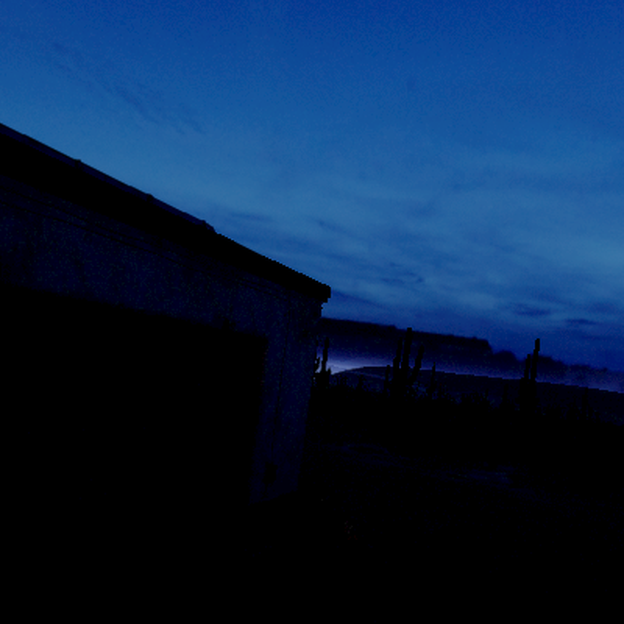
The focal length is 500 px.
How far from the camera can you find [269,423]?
285 inches

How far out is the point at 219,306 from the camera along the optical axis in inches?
245

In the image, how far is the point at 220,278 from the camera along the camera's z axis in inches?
245

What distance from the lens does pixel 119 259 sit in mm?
4984

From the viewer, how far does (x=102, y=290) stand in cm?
483

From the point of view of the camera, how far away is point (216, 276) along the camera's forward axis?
6150 millimetres

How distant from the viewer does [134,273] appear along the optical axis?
5.14 metres

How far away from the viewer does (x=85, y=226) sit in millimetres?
4655

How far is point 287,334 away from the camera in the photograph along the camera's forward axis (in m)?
7.52
